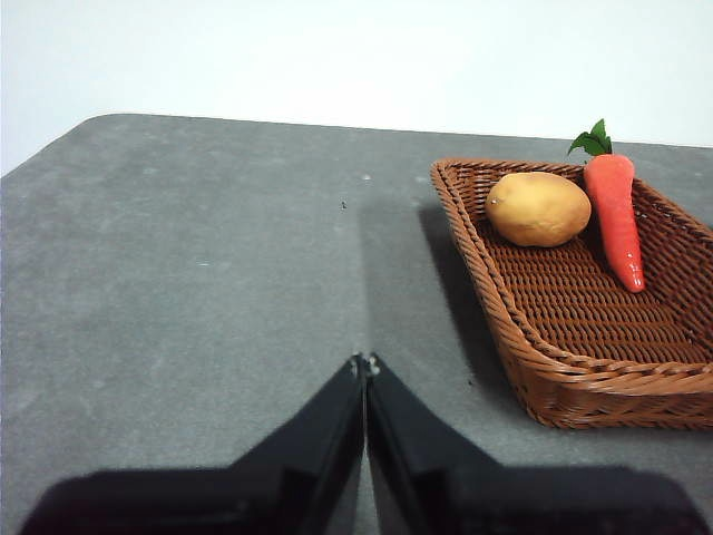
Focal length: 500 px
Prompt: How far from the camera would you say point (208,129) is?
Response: Approximately 27.3 inches

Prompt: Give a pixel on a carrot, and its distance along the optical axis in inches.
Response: (616,214), 16.2 inches

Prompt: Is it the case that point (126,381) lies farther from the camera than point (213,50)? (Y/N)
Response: N

